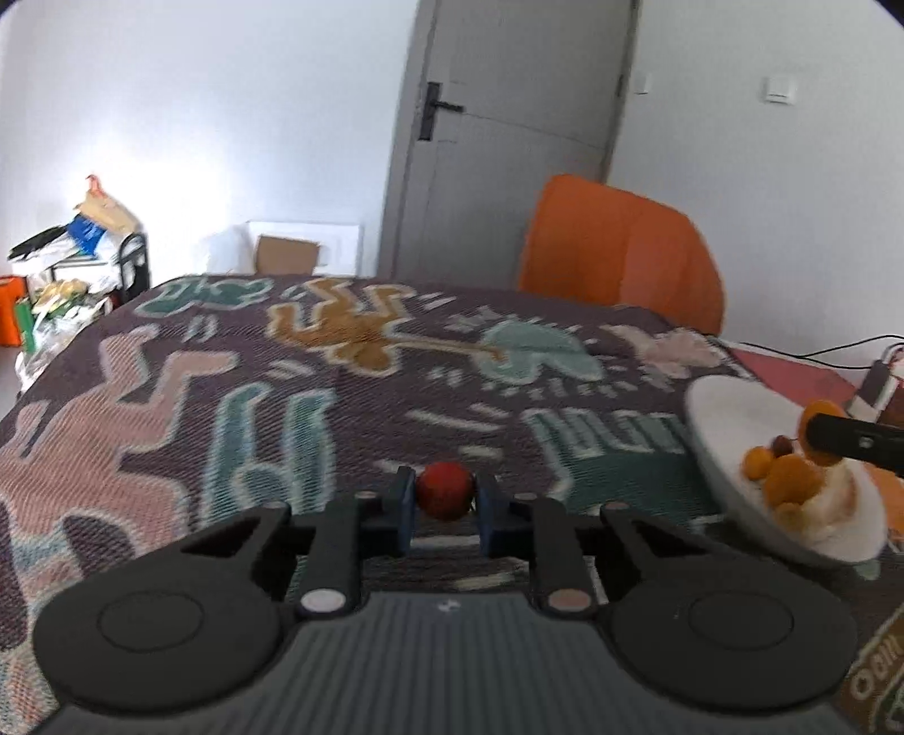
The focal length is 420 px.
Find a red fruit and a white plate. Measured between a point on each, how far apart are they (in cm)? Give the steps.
Red fruit: at (444, 488), depth ≈ 13.0 cm
White plate: at (733, 414), depth ≈ 28.5 cm
Gap across the image ≈ 23.3 cm
Depth gap = 28.5 - 13.0 = 15.5 cm
Straight-line distance = √(gap across the image² + depth gap²) = √(23.3² + 15.5²) = 28.0 cm
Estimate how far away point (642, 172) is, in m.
1.30
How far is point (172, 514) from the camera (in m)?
0.15
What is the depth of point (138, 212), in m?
1.27
